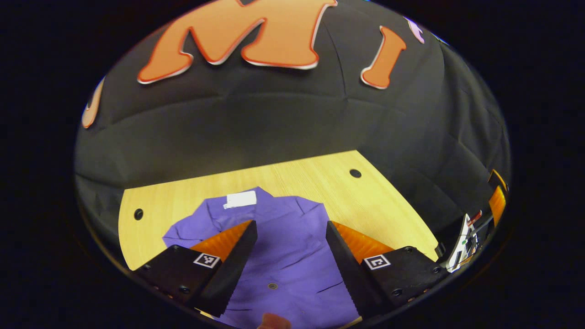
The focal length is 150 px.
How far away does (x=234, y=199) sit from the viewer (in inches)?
16.79

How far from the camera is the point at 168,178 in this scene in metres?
0.388

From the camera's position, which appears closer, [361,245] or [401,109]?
[361,245]

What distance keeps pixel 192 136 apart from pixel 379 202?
66.1cm

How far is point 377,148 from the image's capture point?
2.302 feet

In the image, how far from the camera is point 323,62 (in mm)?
267

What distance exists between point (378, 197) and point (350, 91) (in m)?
0.451

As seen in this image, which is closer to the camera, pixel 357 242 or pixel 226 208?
pixel 357 242

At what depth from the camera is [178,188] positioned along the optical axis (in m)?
0.419

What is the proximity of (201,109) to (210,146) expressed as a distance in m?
0.134

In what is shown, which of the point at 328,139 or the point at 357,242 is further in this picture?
the point at 328,139

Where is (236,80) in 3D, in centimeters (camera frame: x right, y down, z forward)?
(-11.6, -21.2, 24.3)

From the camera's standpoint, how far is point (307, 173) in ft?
1.843

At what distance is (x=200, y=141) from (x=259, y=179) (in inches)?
10.13

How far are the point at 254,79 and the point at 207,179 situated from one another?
0.416 metres

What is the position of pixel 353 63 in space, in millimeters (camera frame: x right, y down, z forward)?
(174, -335, 282)

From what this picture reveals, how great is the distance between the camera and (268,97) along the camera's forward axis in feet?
1.017

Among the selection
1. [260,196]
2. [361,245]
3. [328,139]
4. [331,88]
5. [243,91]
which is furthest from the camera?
[328,139]

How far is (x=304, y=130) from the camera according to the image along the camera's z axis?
0.458 m

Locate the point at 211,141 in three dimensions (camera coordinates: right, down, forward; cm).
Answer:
(-22.0, -8.2, 35.2)

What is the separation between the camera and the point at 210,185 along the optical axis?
0.461 meters

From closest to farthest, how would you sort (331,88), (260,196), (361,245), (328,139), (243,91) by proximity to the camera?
(361,245) → (243,91) → (331,88) → (260,196) → (328,139)

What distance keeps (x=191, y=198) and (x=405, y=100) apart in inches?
40.77
